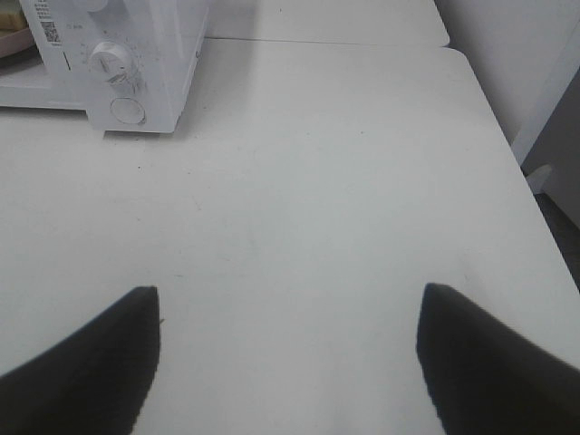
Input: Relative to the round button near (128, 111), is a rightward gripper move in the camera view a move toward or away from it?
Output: away from
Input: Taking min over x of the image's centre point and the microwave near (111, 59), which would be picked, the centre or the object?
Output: the object
